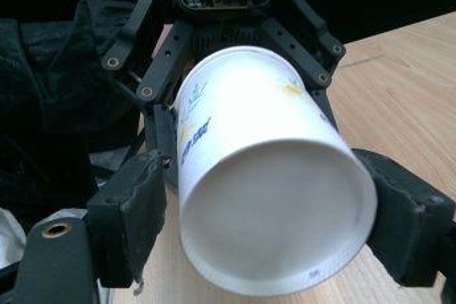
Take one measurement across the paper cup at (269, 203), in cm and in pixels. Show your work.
True span ~ 9.3 cm
Endpoints: (184, 83), (323, 279)
Span in pixels = sqrt((323 - 184)**2 + (279 - 83)**2) = 240 px
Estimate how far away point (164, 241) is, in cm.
27.9
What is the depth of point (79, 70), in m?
0.30
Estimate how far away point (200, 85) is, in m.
0.11
